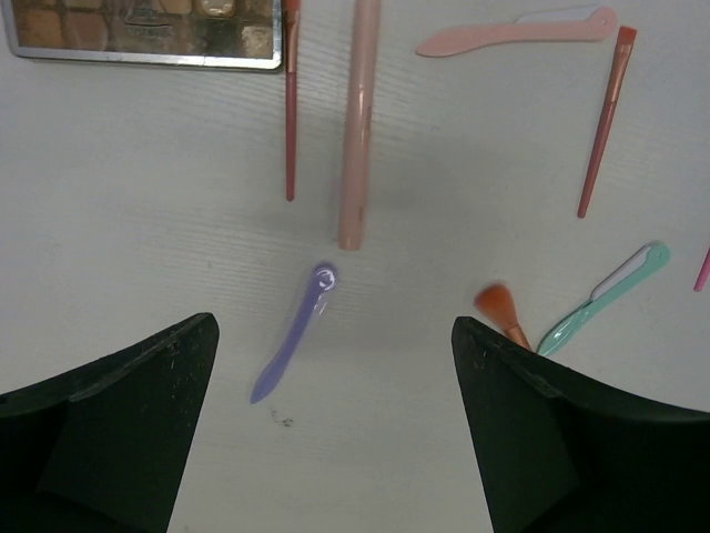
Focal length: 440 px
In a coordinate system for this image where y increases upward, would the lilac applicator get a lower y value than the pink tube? Yes
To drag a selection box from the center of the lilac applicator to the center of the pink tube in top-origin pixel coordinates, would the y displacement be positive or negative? Negative
